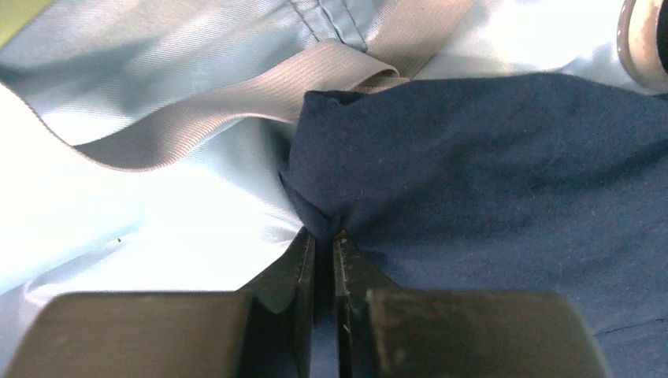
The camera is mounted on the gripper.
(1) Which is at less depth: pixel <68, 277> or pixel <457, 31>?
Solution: Pixel <457, 31>.
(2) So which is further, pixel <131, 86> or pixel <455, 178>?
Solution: Pixel <131, 86>.
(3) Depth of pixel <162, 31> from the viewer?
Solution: 138 mm.
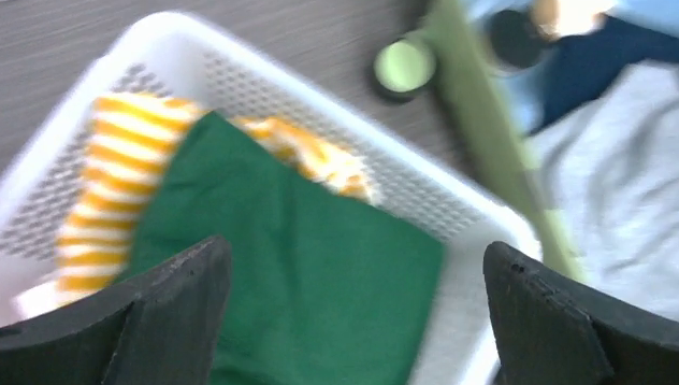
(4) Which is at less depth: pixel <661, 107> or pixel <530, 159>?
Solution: Pixel <530, 159>.
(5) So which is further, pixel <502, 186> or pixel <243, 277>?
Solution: Pixel <502, 186>.
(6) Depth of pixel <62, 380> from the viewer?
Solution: 67 mm.
